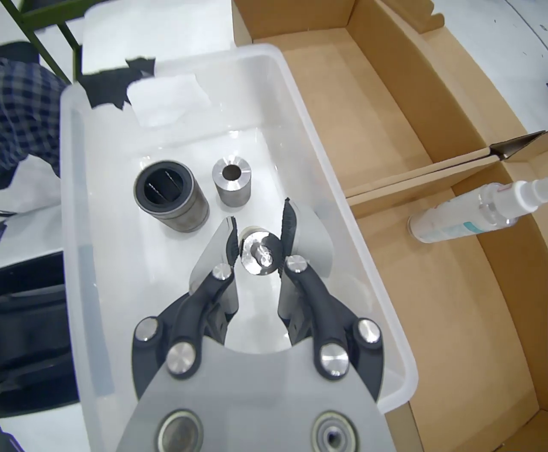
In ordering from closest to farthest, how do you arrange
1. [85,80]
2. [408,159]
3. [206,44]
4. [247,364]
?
1. [247,364]
2. [85,80]
3. [408,159]
4. [206,44]

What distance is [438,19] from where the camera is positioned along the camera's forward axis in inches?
13.94

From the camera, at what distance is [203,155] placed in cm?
25.9

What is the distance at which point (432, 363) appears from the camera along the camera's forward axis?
20.1 cm

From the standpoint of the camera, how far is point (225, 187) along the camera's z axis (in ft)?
0.639

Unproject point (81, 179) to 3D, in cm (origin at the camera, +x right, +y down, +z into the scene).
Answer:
(-14.1, -3.1, 15.6)

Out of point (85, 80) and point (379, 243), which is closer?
point (85, 80)

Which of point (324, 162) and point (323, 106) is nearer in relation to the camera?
point (324, 162)

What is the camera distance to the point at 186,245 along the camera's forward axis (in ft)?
0.750

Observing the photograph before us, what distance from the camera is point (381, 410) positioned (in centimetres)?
11.3

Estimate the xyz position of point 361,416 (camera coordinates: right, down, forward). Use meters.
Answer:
(0.024, 0.048, 0.046)

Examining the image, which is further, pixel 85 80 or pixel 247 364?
pixel 85 80

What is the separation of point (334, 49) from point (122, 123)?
337 millimetres

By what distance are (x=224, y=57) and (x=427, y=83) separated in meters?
0.261

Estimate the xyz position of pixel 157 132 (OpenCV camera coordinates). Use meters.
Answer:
(-0.120, -0.101, 0.233)

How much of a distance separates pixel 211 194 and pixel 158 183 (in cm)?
6.6

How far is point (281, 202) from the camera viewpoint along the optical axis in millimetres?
247

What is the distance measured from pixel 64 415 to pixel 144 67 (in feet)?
2.018

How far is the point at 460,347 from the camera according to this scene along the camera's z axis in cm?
20.6

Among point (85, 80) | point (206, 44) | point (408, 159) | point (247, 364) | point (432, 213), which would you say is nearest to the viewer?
point (247, 364)

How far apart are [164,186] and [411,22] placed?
0.539 meters

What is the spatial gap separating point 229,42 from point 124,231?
32.9 centimetres

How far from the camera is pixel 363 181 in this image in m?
0.257
